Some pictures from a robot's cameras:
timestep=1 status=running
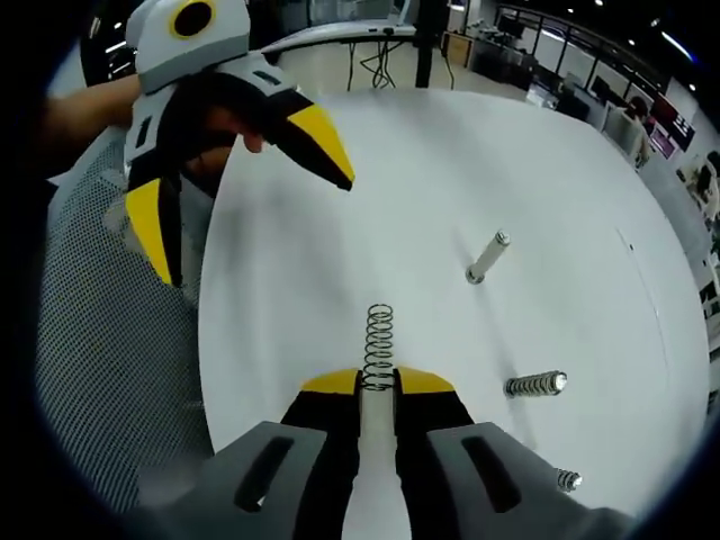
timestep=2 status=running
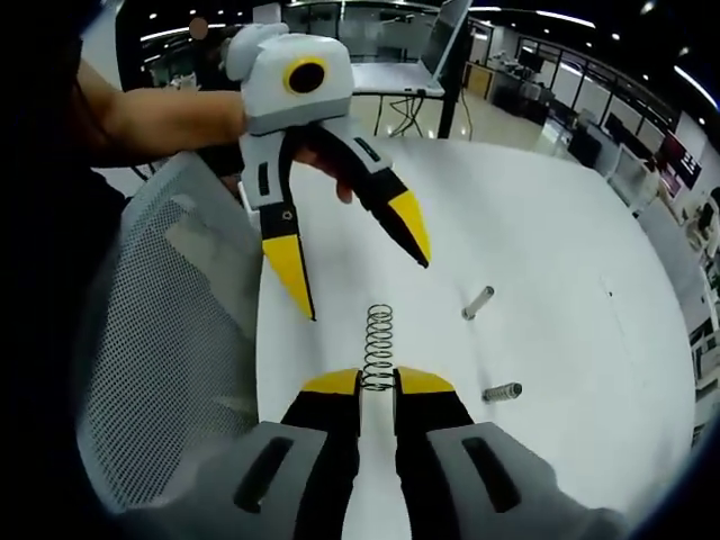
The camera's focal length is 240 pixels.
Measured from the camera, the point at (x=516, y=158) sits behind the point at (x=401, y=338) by 27.5 centimetres.
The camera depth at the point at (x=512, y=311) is 26.6 centimetres.
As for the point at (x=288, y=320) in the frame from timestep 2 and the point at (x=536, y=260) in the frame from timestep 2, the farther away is the point at (x=536, y=260) in the frame from timestep 2.
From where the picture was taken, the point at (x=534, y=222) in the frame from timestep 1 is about 22.3 centimetres away.
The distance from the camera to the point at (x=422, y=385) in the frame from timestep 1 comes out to 8.9 centimetres.
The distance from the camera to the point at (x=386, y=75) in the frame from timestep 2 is 39.9 centimetres.
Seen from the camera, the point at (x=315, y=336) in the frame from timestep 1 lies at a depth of 16.5 centimetres.
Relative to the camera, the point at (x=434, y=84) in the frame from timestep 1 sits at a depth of 253.1 centimetres.
